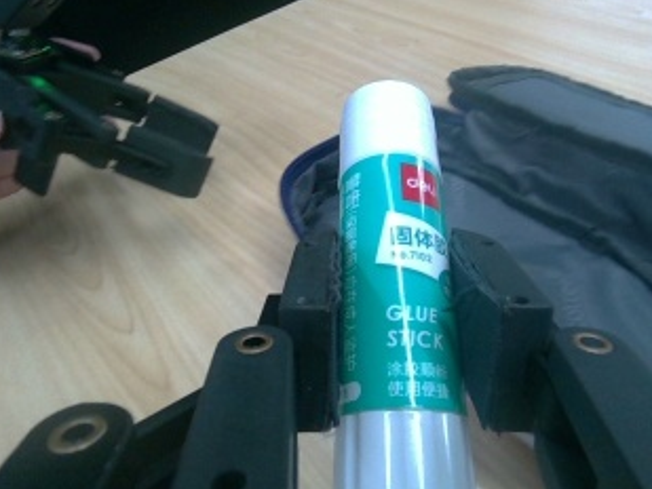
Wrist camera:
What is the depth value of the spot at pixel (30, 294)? 25.4 centimetres.
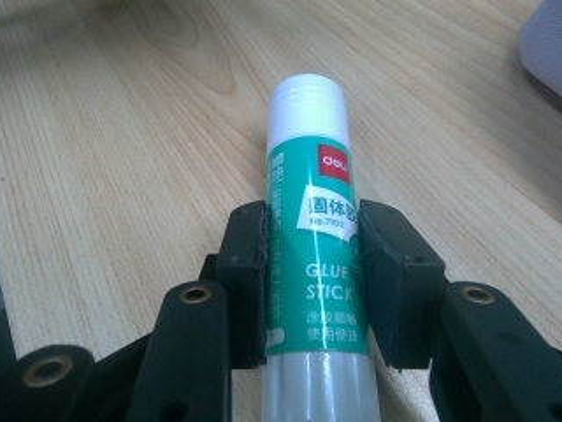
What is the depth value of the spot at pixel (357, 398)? 7.0 centimetres.
